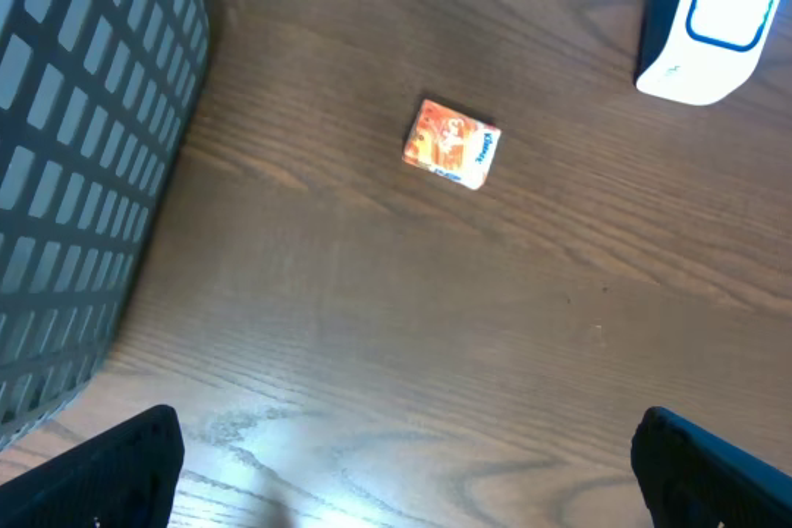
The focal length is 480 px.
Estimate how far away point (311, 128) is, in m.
0.431
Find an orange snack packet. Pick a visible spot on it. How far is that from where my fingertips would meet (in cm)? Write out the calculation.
Where the fingertips would meet: pixel (400, 433), depth ≈ 9.5 cm
Orange snack packet: pixel (452, 144), depth ≈ 41.6 cm
Forward = object depth - fingertip depth = 41.6 - 9.5 = 32.1 cm
Right of the fingertips ≈ 4.2 cm
Down from the fingertips ≈ -13.9 cm
Total distance = √(forward² + right² + down²) = √(32.1² + 4.2² + (-13.9)²) = 35.2 cm
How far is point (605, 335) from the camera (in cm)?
45.1
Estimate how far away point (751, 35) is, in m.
0.417
